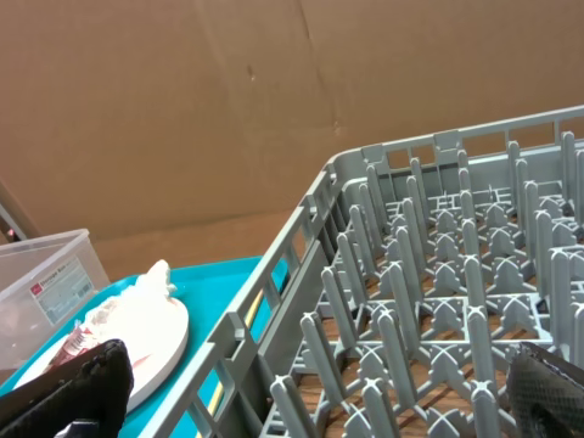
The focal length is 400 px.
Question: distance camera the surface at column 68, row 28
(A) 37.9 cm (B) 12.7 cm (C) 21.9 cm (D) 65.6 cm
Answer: D

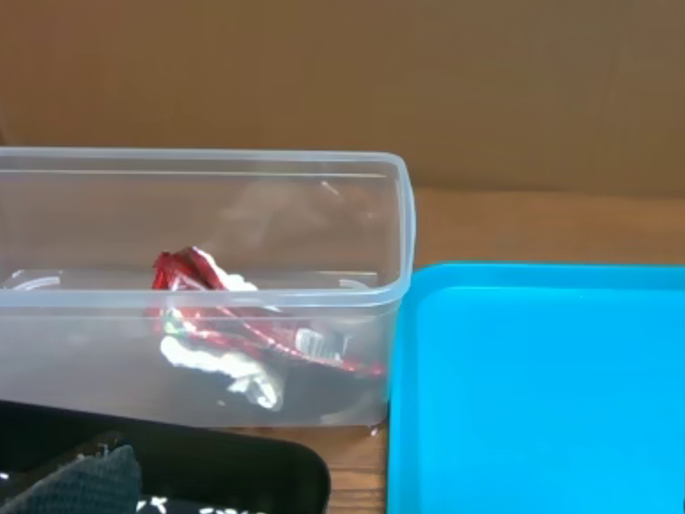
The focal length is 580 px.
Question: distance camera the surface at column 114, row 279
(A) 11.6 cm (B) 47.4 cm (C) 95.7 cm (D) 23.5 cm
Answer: B

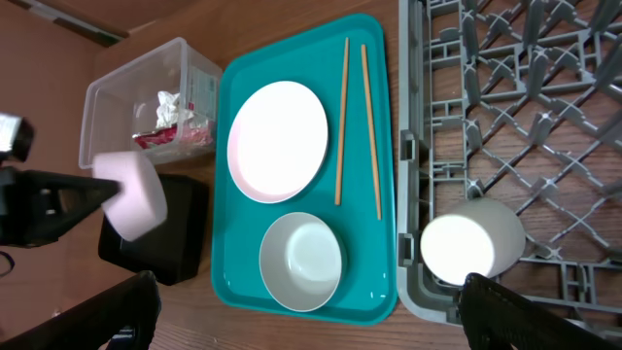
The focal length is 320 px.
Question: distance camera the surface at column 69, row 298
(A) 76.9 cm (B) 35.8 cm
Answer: A

